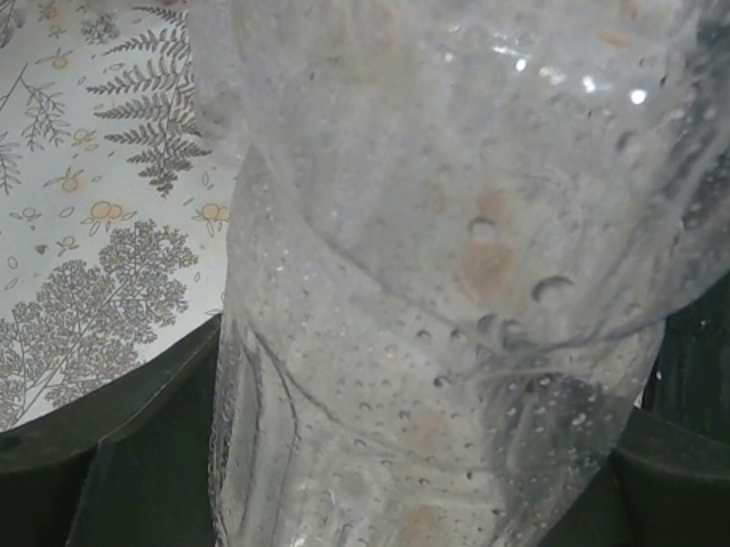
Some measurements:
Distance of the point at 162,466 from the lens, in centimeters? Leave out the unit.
9.3

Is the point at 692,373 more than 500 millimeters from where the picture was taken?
No

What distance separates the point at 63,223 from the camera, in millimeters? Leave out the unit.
342

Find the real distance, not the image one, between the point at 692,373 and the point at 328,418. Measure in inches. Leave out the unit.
13.9

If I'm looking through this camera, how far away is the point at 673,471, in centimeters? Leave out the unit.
6.7

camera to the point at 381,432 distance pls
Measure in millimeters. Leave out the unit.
85

